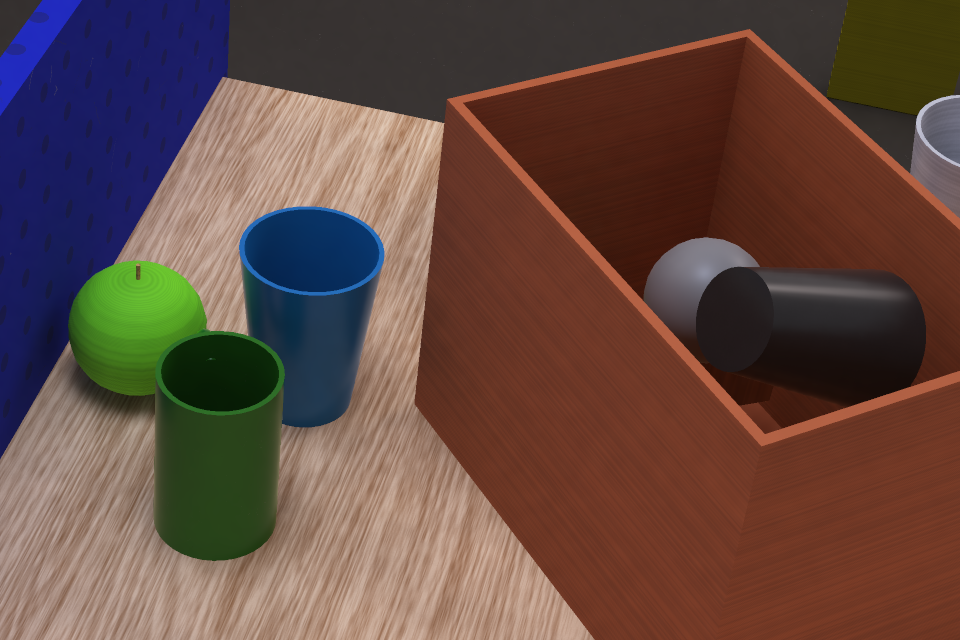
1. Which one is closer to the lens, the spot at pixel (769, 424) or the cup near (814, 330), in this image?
The cup near (814, 330)
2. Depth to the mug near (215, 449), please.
~1.21 metres
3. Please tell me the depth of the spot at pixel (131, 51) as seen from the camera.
~1.39 metres
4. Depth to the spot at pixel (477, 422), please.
~1.31 metres
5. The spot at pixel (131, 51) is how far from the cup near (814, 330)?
~0.48 metres
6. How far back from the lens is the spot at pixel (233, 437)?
~1.21 metres
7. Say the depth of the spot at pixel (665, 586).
~1.16 metres
